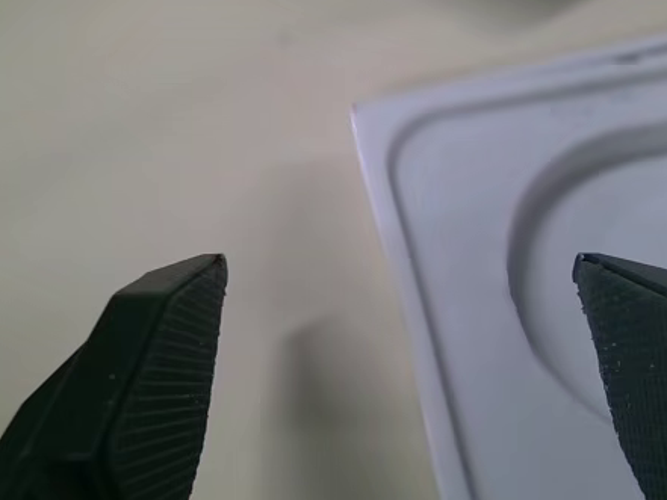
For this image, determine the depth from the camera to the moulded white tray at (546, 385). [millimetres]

114 mm, roughly.

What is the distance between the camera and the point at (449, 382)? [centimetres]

About 11.8 cm from the camera.

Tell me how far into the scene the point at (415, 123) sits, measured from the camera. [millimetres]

Around 139 mm.

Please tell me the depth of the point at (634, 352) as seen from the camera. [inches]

3.3 in or so.

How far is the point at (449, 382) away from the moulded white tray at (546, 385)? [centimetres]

Approximately 1.8 cm.

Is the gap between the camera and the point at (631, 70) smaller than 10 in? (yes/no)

yes

